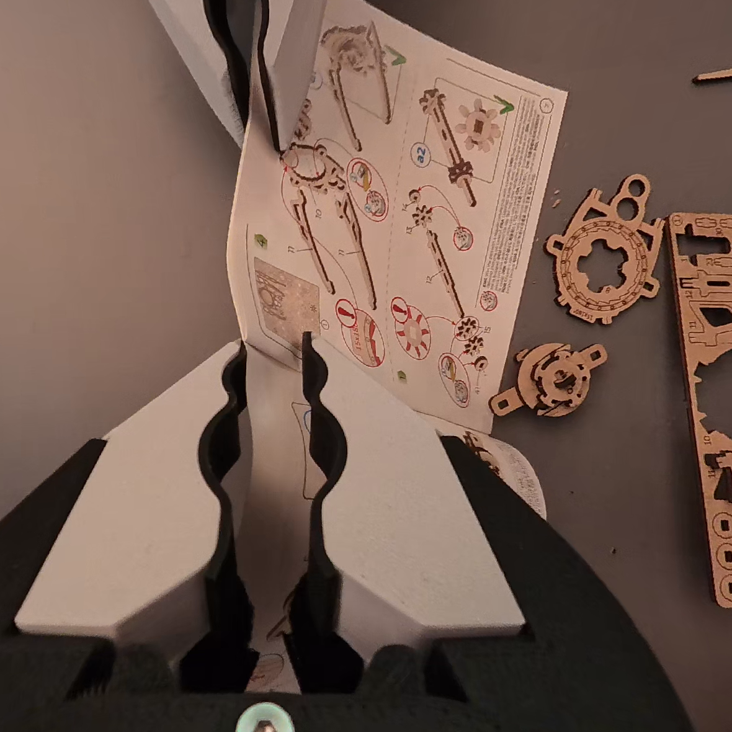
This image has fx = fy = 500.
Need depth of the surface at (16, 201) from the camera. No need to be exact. 19 cm
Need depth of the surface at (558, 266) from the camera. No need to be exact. 24 cm
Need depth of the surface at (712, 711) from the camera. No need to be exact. 26 cm
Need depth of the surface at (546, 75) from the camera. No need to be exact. 24 cm
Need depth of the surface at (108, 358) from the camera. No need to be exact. 19 cm
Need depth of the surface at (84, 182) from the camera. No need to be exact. 19 cm
